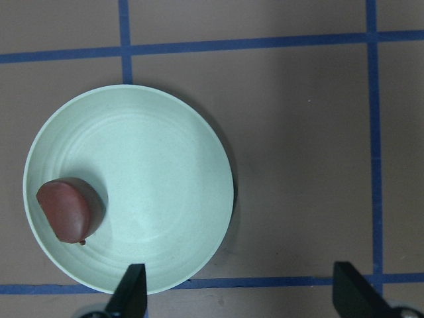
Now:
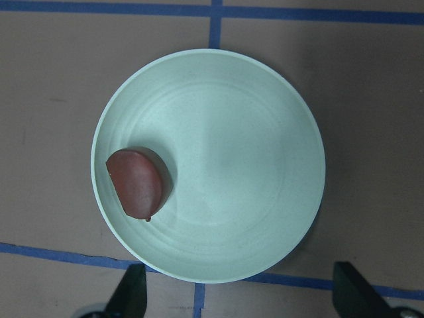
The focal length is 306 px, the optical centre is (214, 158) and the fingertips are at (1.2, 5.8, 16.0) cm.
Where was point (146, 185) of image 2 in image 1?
[74, 211]
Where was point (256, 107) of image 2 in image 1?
[170, 130]
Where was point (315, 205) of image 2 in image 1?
[229, 210]
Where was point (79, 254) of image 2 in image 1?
[26, 285]
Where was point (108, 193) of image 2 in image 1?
[44, 224]
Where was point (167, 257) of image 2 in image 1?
[107, 276]
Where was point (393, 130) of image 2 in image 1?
[290, 137]
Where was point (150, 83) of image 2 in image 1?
[72, 119]
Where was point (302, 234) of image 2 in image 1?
[221, 238]
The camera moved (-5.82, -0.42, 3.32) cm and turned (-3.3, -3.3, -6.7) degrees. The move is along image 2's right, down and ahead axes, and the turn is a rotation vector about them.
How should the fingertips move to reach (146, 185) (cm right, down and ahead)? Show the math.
Match in image 1: (74, 211)
Lens distortion: small
Corrected for the turn = (74, 211) rotated by (3.3, 3.3, 6.7) degrees = (92, 177)
Disparity in x = 92 - 146 = -54 px
Pixels from centre = 92 - 214 = -122 px
Depth = (focal length × move right - pixels from centre × move ahead) / disparity = (306 × (-5.82) - (-122) × 3.32) / (-54) = (-1780.92 - (-405.04)) / (-54) = -1375.88 / (-54) = 25.5 cm
Right of the camera = (x - centre x) × depth / focal length = (146 - 214) × 25.5 / 306 = -5.7 cm
Down from the camera = (y - centre y) × depth / focal length = (185 - 158) × 25.5 / 306 = 2.2 cm
Offset = (right, down, depth) - fingertips = (-5.7, 2.2, 25.5) - (1.2, 5.8, 16.0) = (-6.9, -3.6, 9.5) cm
Between the fingers? no
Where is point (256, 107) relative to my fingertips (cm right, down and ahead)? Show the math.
Match in image 1: (170, 130)
Lens distortion: small
Corrected for the turn = (170, 130) rotated by (3.3, 3.3, 6.7) degrees = (192, 108)
Disparity in x = 192 - 256 = -64 px
Pixels from centre = 192 - 214 = -22 px
Depth = (focal length × move right - pixels from centre × move ahead) / disparity = (306 × (-5.82) - (-22) × 3.32) / (-64) = (-1780.92 - (-73.04)) / (-64) = -1707.88 / (-64) = 26.7 cm
Right of the camera = (x - centre x) × depth / focal length = (256 - 214) × 26.7 / 306 = 3.7 cm
Down from the camera = (y - centre y) × depth / focal length = (107 - 158) × 26.7 / 306 = -4.5 cm
Offset = (right, down, depth) - fingertips = (3.7, -4.5, 26.7) - (1.2, 5.8, 16.0) = (2.5, -10.3, 10.7) cm
Between the fingers? no
